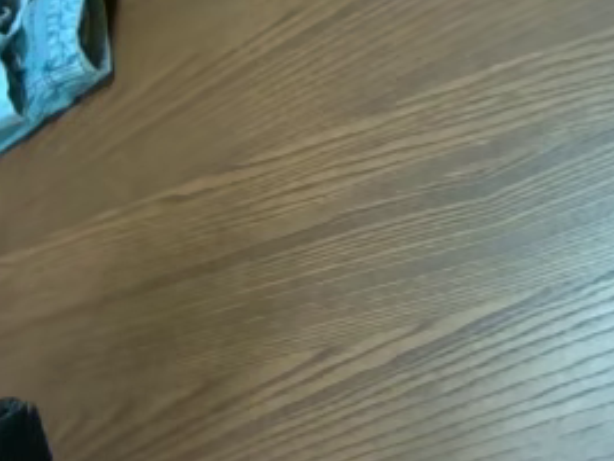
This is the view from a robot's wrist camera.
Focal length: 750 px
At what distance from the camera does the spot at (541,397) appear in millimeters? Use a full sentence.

Measured from the camera, the spot at (541,397) is 449 mm away.

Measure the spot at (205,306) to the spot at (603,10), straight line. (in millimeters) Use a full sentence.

The Euclidean distance from the spot at (205,306) to the spot at (603,10) measures 367 mm.

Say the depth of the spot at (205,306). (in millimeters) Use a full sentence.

Looking through the camera, the spot at (205,306) is about 595 mm away.

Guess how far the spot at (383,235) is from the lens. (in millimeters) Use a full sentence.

The spot at (383,235) lies at roughly 530 mm from the camera.

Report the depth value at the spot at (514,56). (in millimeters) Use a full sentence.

Seen from the camera, the spot at (514,56) lies at a depth of 508 mm.

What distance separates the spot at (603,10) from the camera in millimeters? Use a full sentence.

The distance from the camera to the spot at (603,10) is 481 mm.

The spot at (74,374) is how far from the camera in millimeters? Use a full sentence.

As far as I can tell, the spot at (74,374) is 646 mm from the camera.

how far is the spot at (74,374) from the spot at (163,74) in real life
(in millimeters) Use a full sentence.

The 3D distance between the spot at (163,74) and the spot at (74,374) comes to 268 mm.

